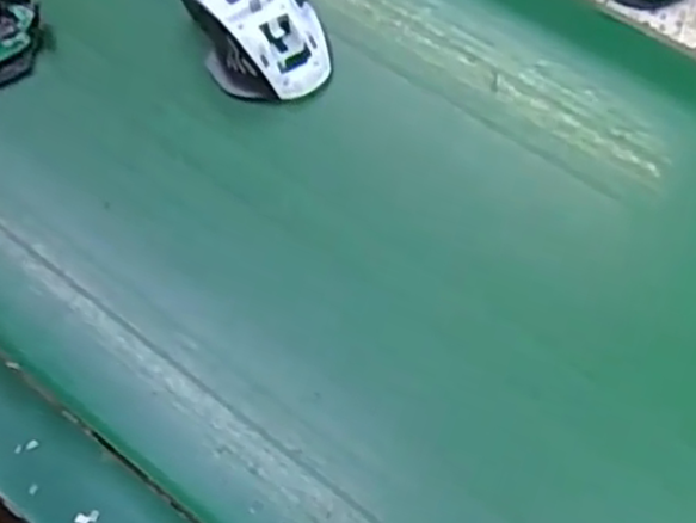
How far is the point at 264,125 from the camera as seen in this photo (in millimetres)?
524

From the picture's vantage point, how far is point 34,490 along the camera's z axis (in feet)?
1.36

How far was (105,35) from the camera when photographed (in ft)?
1.87

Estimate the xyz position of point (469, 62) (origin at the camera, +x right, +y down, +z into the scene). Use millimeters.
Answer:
(77, -120, 533)

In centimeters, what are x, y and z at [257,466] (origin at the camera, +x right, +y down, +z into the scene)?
(-4.4, 10.2, 40.8)

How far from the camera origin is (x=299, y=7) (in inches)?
21.23

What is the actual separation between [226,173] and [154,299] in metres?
0.09

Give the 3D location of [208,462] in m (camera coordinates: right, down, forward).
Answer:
(-0.069, 0.102, 0.415)

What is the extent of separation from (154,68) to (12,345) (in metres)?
0.19

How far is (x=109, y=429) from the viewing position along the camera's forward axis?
0.43 m

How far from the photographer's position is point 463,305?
0.44m

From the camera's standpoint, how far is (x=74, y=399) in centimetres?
44.1

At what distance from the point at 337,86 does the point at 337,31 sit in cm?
3.7

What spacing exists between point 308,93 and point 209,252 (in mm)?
127

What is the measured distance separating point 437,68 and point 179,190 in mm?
175

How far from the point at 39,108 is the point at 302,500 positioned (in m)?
0.30

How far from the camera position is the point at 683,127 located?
1.591ft

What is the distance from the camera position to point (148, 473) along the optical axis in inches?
16.59
